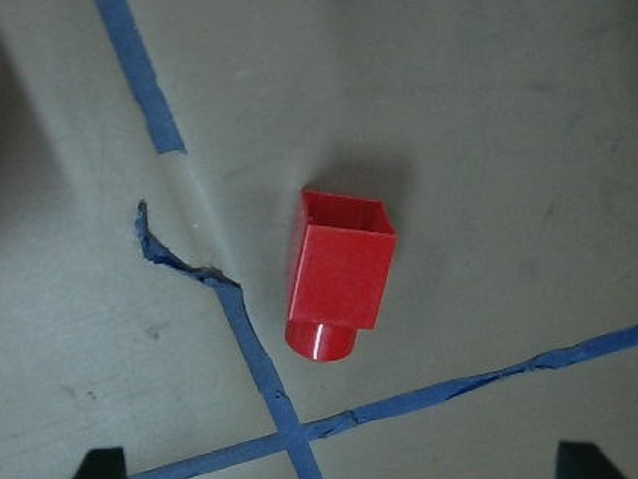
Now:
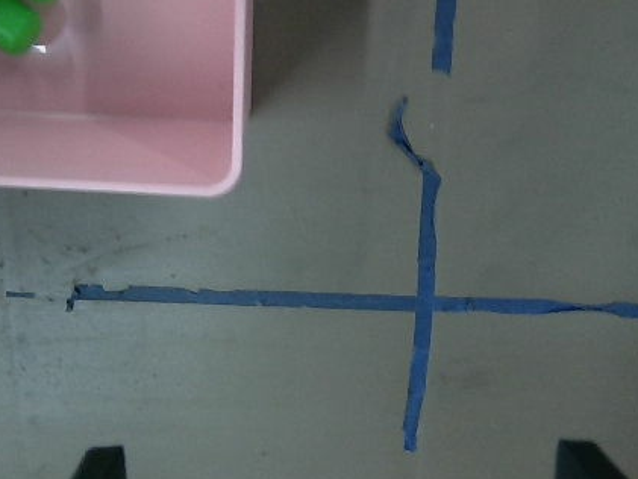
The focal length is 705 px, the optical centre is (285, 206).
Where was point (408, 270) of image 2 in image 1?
[253, 406]
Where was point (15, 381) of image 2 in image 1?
out of view
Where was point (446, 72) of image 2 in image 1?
[179, 150]
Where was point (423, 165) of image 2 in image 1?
[207, 279]
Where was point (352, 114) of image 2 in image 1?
[82, 248]
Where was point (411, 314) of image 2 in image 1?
[282, 454]
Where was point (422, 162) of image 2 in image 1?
[203, 276]
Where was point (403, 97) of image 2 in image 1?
[138, 204]
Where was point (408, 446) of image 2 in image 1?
out of view
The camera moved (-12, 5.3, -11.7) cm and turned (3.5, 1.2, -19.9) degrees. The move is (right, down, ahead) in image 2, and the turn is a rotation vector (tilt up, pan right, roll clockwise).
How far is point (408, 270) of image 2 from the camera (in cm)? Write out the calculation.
In image 1: (253, 406)
Lens distortion: small
Without the rotation = (253, 406) rotated by (-3.5, -1.2, 19.9) degrees = (163, 427)
Parallax in x = 163 - 408 = -245 px
Pixels from centre = 163 - 285 = -122 px
Depth = (focal length * move right - pixels from centre * move ahead) / parallax = (705 * (-12) - (-122) * (-11.7)) / (-245) = (-8460 - 1427.4) / (-245) = -9887.4 / (-245) = 40.4 cm
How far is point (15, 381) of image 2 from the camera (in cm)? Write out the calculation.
In image 1: out of view, so can't triangulate
Estimated depth ≈ 44.6 cm
